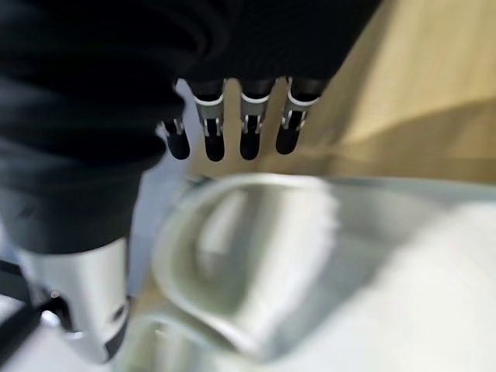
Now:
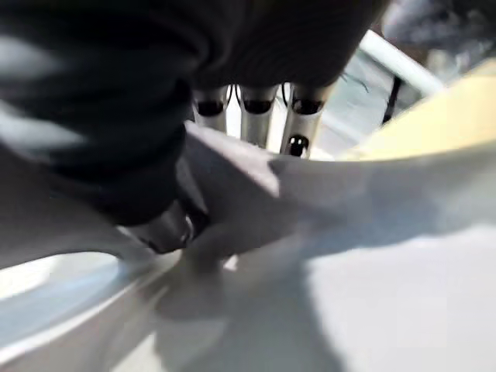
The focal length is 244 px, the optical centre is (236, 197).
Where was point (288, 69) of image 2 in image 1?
on the gripper
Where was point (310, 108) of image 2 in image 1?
on the gripper
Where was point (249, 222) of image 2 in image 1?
out of view
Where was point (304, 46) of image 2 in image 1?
on the gripper
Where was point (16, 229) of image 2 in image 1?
out of view
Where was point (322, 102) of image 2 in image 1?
on the gripper
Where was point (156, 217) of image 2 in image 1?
on the gripper
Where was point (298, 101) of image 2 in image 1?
on the gripper
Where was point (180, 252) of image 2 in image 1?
out of view
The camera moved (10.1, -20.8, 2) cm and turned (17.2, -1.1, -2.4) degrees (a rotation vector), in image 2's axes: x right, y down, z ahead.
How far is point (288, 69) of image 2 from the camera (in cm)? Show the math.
Same point in image 1: it moves with the camera, so can't triangulate
Estimated depth: about 7.6 cm
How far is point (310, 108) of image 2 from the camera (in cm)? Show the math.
Same point in image 1: it moves with the camera, so can't triangulate
Estimated depth: about 10.9 cm
